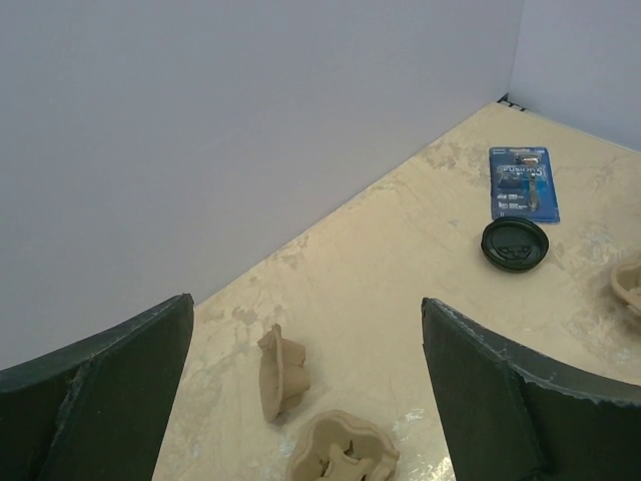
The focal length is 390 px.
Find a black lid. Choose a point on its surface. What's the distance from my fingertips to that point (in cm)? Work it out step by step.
Where the fingertips would meet: pixel (305, 308), depth ≈ 14.8 cm
Black lid: pixel (515, 245), depth ≈ 58.7 cm
Ahead = object depth - fingertip depth = 58.7 - 14.8 = 43.9 cm
Right of the fingertips ≈ 29.3 cm
Down from the fingertips ≈ -2.2 cm
Straight-line distance = sqrt(ahead^2 + right^2 + down^2) = sqrt(43.9^2 + 29.3^2 + (-2.2)^2) = 52.8 cm
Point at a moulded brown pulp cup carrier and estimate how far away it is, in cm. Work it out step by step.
Pixel: (283, 378)
Edge pixels: (279, 325), (287, 409)
Size in the image = sqrt((287 - 279)^2 + (409 - 325)^2) = 84 px
Actual size ≈ 10.4 cm
Depth = focal length * actual size / size in the image = 390 * 10.4 / 84 = 48.3 cm
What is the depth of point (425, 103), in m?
0.739
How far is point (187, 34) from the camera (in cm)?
43.5
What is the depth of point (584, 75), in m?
0.746
